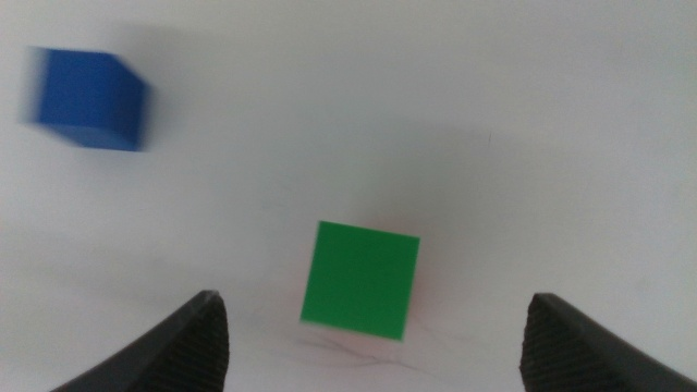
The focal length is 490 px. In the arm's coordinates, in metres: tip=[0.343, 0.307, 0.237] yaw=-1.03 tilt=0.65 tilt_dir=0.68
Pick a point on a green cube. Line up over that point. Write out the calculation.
Green cube: at (359, 280)
Going straight down, the gripper lands at: (388, 334)
Error right in the image ≈ -0.014 m
Error up in the image ≈ 0.025 m
Image right, in the arm's axes = (cos(yaw), sin(yaw)) = (cos(-1.03), sin(-1.03)) = (0.515, -0.857)
Image up, in the arm's axes = (-sin(yaw), cos(yaw)) = (0.857, 0.515)
Move = error right * image right + error up * image up = -0.014 * (0.515, -0.857) + 0.025 * (0.857, 0.515) = (0.014, 0.025) m
New position = tip + move = (0.343, 0.307) + (0.014, 0.025) = (0.357, 0.332) m
Length of the move = sqrt(0.014^2 + 0.025^2) = 0.029 m
Lined up before moving (within 0.02 m)? 0.029 >= 0.02, so no
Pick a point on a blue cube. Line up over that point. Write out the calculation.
Blue cube: at (89, 100)
Going straight down, the gripper lands at: (388, 334)
Error right in the image ≈ -0.189 m
Error up in the image ≈ 0.144 m
Image right, in the arm's axes = (cos(yaw), sin(yaw)) = (cos(-1.03), sin(-1.03)) = (0.515, -0.857)
Image up, in the arm's axes = (-sin(yaw), cos(yaw)) = (0.857, 0.515)
Move = error right * image right + error up * image up = -0.189 * (0.515, -0.857) + 0.144 * (0.857, 0.515) = (0.026, 0.236) m
New position = tip + move = (0.343, 0.307) + (0.026, 0.236) = (0.369, 0.543) m
Length of the move = sqrt(0.026^2 + 0.236^2) = 0.237 m
Lined up before moving (within 0.02 m)? 0.237 >= 0.02, so no
